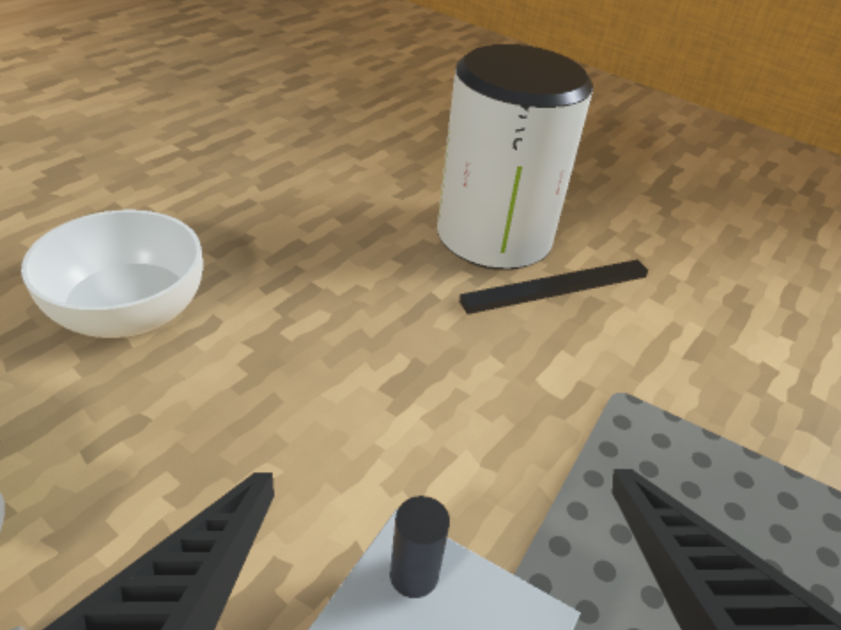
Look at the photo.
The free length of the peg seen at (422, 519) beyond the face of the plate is 3cm.
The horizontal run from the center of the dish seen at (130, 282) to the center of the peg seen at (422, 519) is 23cm.
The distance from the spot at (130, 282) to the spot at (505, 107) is 22cm.
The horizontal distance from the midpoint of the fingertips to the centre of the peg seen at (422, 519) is 3cm.
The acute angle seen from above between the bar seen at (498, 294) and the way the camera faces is 64 deg.
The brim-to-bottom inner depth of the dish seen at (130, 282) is 3cm.
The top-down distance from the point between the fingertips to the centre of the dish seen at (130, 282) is 25cm.
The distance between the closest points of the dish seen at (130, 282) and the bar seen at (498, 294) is 14cm.
